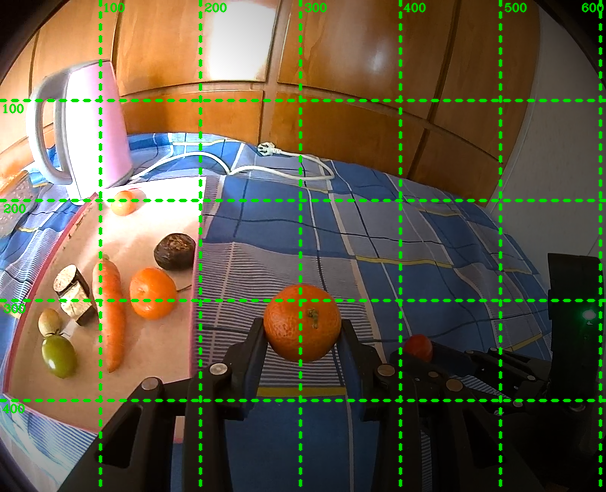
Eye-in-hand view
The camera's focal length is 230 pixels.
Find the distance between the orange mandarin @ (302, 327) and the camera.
about 9.7 centimeters
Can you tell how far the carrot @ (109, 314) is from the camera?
about 12.8 centimeters
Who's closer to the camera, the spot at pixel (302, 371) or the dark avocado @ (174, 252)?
the spot at pixel (302, 371)
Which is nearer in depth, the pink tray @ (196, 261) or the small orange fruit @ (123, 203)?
the pink tray
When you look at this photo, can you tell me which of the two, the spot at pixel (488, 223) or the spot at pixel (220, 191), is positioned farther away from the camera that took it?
the spot at pixel (488, 223)
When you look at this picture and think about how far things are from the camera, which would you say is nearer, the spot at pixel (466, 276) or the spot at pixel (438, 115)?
the spot at pixel (466, 276)
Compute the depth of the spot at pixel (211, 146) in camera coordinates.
about 41.9 centimeters
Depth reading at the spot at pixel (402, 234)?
about 32.1 centimeters
